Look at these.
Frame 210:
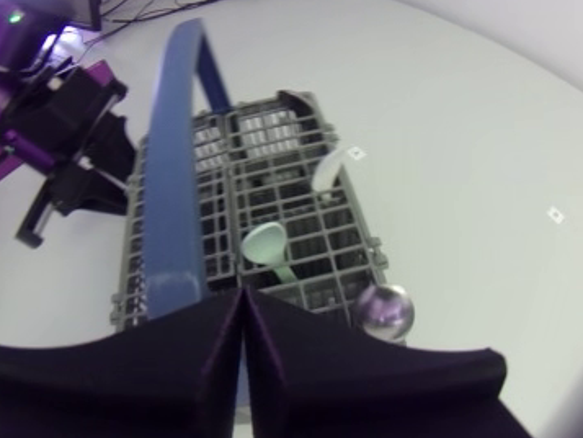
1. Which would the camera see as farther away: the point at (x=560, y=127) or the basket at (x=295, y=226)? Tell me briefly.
The point at (x=560, y=127), by depth.
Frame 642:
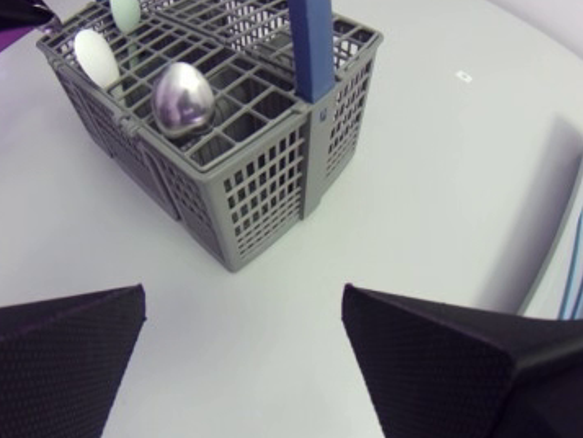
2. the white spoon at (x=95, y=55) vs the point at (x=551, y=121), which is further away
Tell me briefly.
It would be the point at (x=551, y=121).
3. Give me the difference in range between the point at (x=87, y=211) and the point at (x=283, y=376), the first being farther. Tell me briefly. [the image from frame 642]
It's 58 millimetres farther away.
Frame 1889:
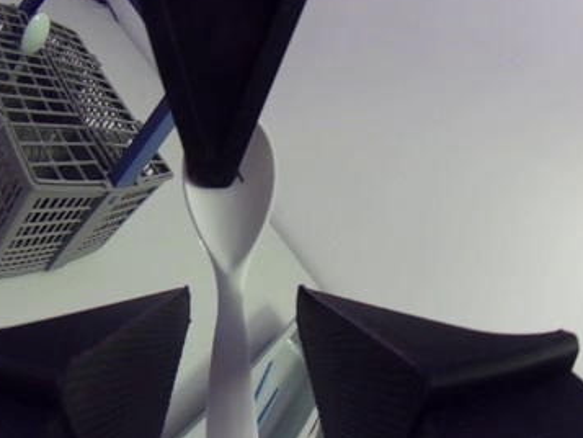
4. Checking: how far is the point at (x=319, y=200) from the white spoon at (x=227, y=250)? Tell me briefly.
About 622 millimetres, straight-line.
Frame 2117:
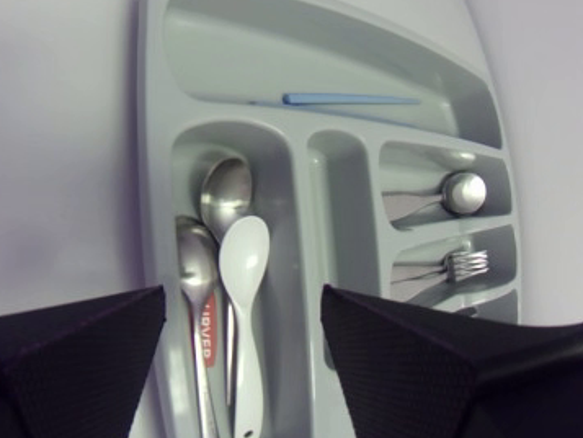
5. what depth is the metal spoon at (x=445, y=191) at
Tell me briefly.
Looks like 336 millimetres.
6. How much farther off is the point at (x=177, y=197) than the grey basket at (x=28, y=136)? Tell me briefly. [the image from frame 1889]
341 millimetres behind.
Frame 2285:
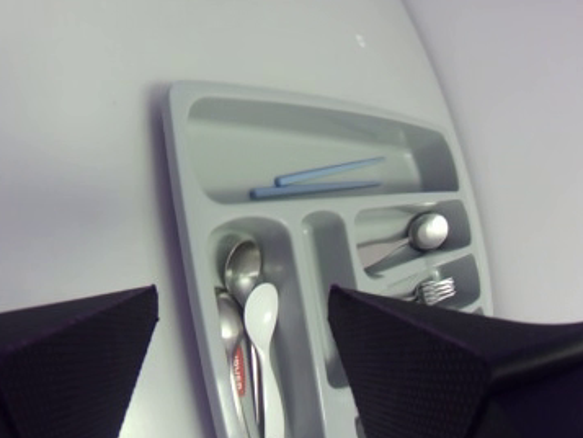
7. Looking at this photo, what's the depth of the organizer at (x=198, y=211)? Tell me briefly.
That's 201 millimetres.
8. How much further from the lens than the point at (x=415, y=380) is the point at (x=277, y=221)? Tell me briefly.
166 millimetres, approximately.
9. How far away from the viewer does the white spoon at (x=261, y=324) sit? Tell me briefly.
Close to 233 millimetres.
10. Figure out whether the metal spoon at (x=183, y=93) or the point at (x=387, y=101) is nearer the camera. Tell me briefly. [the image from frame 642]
The metal spoon at (x=183, y=93).
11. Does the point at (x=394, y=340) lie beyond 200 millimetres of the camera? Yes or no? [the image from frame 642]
No
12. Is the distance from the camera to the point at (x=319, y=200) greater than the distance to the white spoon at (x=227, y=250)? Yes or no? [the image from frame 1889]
Yes
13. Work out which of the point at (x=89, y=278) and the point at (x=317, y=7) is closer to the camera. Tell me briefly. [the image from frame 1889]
That's the point at (x=89, y=278).
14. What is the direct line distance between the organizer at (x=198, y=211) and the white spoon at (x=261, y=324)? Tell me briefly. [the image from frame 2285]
Around 86 millimetres, point to point.
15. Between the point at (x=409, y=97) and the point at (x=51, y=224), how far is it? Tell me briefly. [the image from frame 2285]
Close to 506 millimetres.
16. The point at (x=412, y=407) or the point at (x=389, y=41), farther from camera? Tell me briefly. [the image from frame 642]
The point at (x=389, y=41), by depth.
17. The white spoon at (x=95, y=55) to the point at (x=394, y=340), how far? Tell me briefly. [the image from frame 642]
Looks like 192 millimetres.
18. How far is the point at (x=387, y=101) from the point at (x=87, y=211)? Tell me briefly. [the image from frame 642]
It's about 294 millimetres.
